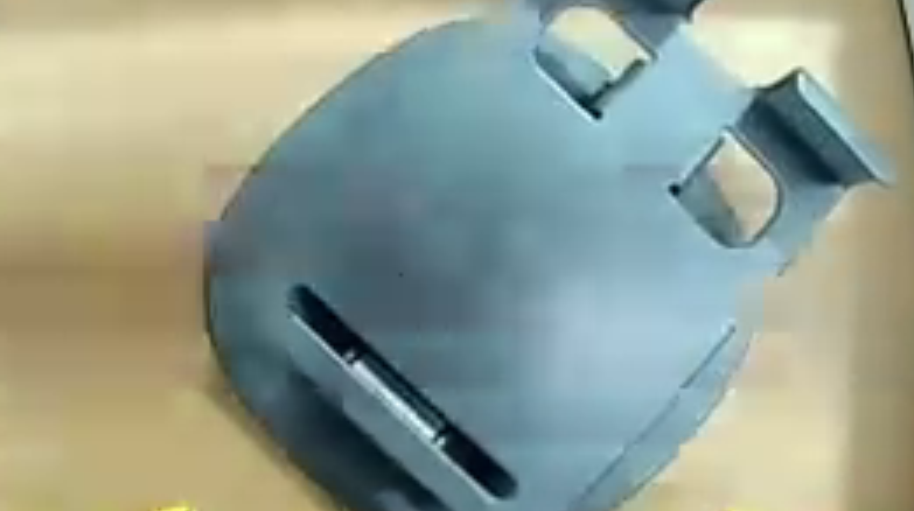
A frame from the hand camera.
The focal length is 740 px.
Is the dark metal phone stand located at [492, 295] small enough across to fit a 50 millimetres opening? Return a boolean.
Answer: false
